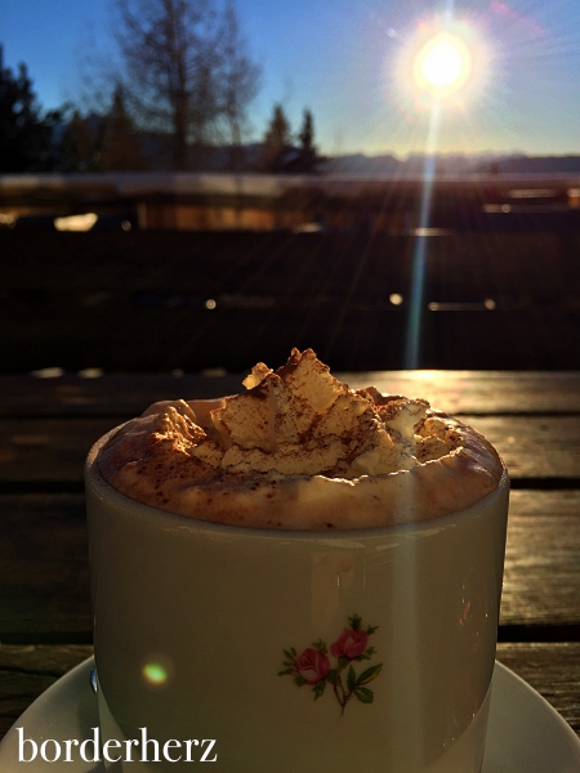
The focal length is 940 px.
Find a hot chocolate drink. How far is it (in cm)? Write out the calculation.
Location: (295, 577)
Edges: (90, 543), (496, 616)
Span in pixels = sqrt((496 - 90)^2 + (616 - 543)^2) = 413 px
Real span: about 7.9 cm
Depth = focal length * real span / span in pixels = 940 * 7.9 / 413 = 18.0 cm
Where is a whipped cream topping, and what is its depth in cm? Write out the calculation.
Location: (299, 454)
Edges: (102, 450), (500, 461)
Span in pixels = sqrt((500 - 102)^2 + (461 - 450)^2) = 398 px
Real span: about 8.4 cm
Depth = focal length * real span / span in pixels = 940 * 8.4 / 398 = 19.8 cm
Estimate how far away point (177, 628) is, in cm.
17.9
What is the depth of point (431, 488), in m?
0.18
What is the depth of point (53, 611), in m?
0.25
